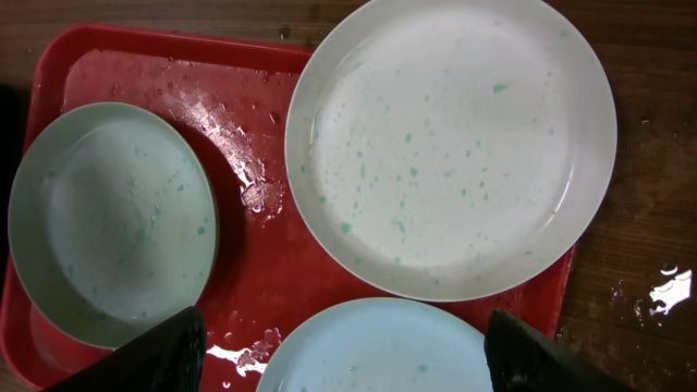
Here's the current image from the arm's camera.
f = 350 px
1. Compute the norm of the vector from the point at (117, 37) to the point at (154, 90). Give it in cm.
5 cm
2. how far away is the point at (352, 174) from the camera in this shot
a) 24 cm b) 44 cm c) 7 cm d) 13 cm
a) 24 cm
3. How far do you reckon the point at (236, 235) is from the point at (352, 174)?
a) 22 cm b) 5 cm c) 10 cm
c) 10 cm
